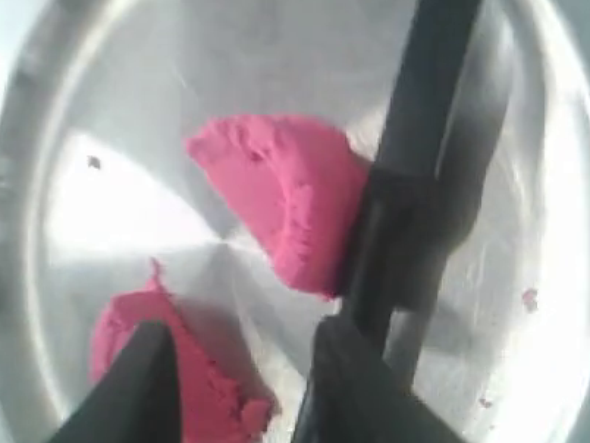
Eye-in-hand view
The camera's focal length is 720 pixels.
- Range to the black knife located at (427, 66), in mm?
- 217 mm.
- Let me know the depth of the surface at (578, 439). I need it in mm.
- 196 mm.
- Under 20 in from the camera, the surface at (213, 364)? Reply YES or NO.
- YES.
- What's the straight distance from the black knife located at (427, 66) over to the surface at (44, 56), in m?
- 0.173 m.
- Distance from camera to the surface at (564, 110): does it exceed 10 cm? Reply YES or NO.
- YES.
